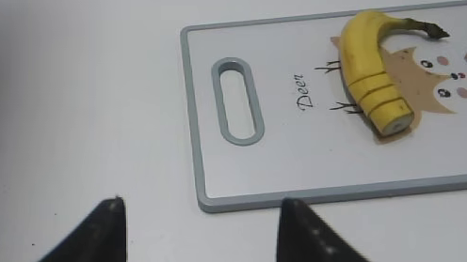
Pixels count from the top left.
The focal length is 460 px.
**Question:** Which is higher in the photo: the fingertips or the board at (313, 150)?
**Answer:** The board at (313, 150).

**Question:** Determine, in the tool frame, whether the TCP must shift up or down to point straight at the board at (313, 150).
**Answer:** Down.

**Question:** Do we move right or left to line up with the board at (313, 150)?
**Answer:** Right.

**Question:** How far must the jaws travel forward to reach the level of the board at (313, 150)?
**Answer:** Roughly 0.266 m.

